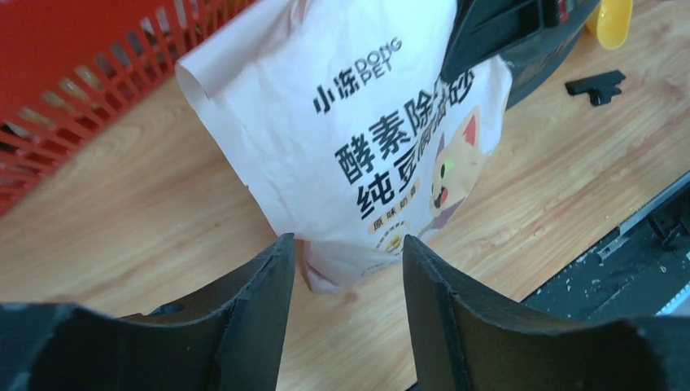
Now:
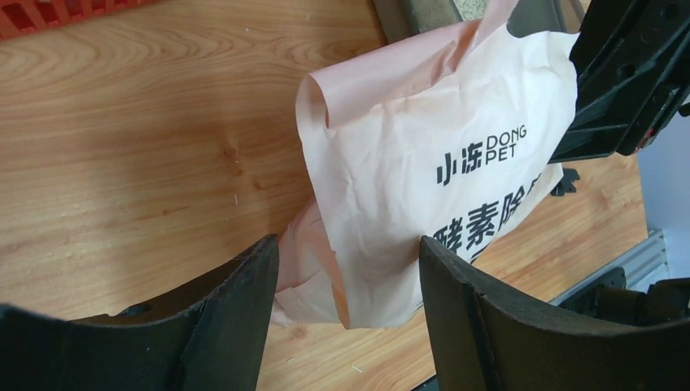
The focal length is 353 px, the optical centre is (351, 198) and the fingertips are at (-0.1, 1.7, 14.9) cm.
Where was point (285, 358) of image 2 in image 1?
[344, 319]
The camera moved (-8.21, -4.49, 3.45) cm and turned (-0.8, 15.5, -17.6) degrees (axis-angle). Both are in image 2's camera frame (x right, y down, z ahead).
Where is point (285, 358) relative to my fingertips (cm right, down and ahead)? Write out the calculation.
In image 1: (344, 319)
Lens distortion: small
With the camera's turn undone = (344, 319) rotated by (0.8, -15.5, 17.6) degrees = (209, 297)
Shift in x = 209 - 285 = -76 px
Pixels from centre = 209 - 351 = -142 px
Depth = (focal length * move right - pixels from centre * move ahead) / shift = (353 * (-8.21) - (-142) * 3.45) / (-76) = (-2898.13 - (-489.9)) / (-76) = -2408.23 / (-76) = 31.7 cm
Right of the camera = (x - centre x) * depth / focal length = (285 - 351) * 31.7 / 353 = -5.9 cm
Down from the camera = (y - centre y) * depth / focal length = (358 - 198) * 31.7 / 353 = 14.4 cm
From the fingertips = (right, down, depth) - fingertips = (-5.9, 14.4, 31.7) - (-0.1, 1.7, 14.9) = (-5.8, 12.7, 16.8) cm
Between the fingers? no
